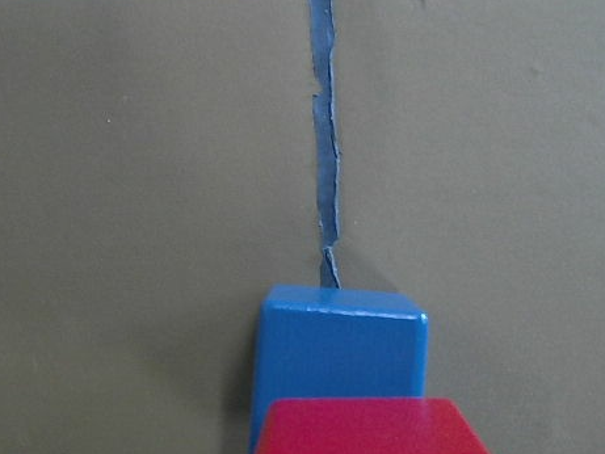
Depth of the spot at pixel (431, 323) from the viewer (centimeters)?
22.8 cm from the camera.
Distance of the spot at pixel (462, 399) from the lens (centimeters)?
I'd say 22.9 cm.
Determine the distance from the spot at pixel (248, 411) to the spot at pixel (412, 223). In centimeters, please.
9.2 cm
